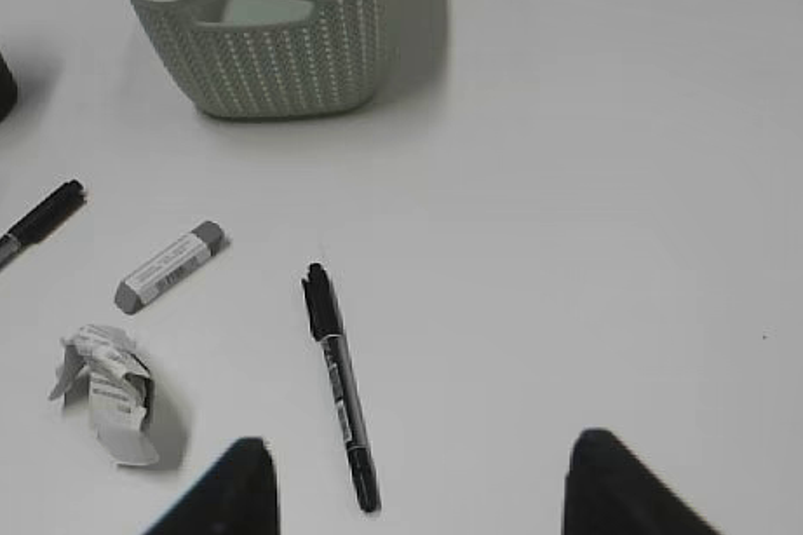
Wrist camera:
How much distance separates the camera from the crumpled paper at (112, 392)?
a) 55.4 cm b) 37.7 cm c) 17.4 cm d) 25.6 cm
b

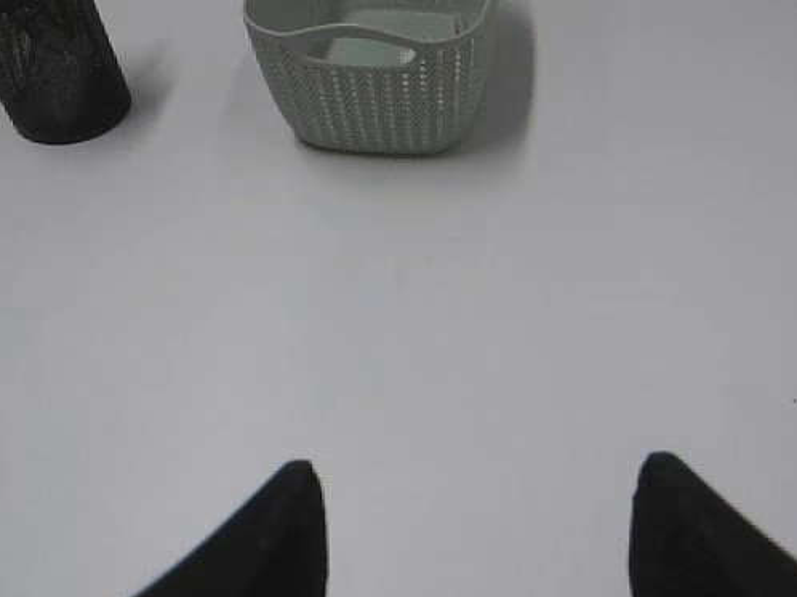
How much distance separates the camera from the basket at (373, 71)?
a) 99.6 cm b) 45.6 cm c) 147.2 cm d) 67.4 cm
b

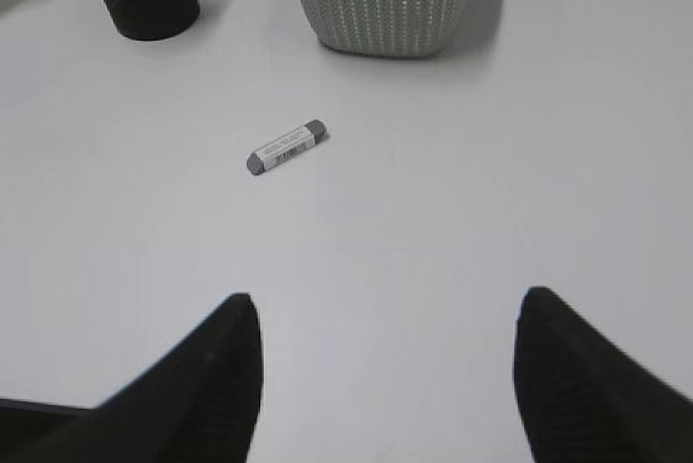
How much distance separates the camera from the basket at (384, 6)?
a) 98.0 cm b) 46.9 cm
b

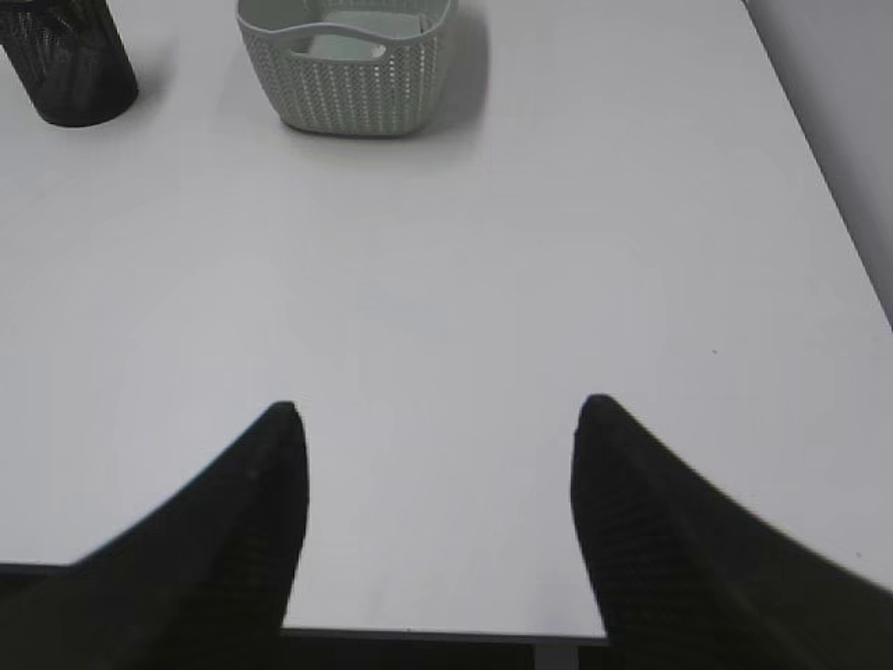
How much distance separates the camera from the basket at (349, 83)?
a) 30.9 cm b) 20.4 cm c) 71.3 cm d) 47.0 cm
d

